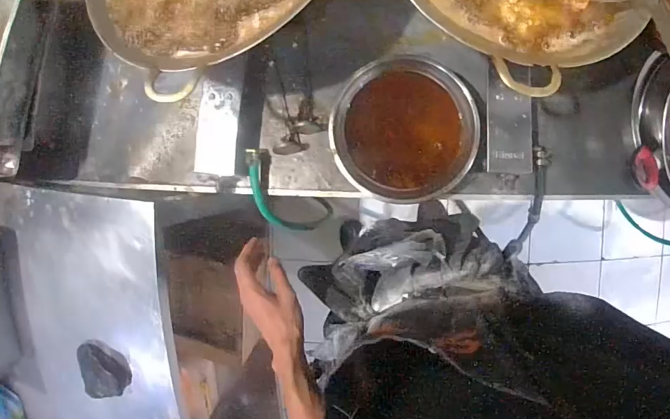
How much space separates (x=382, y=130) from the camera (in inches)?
29.01

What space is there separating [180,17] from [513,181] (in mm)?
630

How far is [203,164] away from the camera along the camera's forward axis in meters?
0.77

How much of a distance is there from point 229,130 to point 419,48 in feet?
1.27

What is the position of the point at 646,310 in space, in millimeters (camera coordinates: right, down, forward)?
(1291, 489, 1451)

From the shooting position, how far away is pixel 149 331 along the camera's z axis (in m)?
0.65

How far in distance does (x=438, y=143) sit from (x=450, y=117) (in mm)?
51

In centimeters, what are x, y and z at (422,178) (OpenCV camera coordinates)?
(15.0, -5.4, 72.1)

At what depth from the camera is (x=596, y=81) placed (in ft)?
2.17

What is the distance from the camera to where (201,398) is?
126.7 centimetres

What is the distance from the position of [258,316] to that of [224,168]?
1.051 ft

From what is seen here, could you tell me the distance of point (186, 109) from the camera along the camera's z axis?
32.63 inches

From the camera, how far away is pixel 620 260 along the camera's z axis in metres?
1.40

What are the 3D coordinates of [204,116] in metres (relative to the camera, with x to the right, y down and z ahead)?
(-0.252, -0.159, 0.761)

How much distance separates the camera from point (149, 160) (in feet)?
2.76

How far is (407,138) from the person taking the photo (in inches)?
28.73
